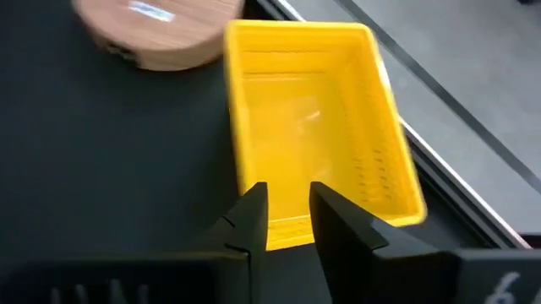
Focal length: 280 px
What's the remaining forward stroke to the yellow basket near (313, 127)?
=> Looks like 6.1 inches.
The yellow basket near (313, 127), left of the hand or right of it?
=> Right for the yellow basket near (313, 127).
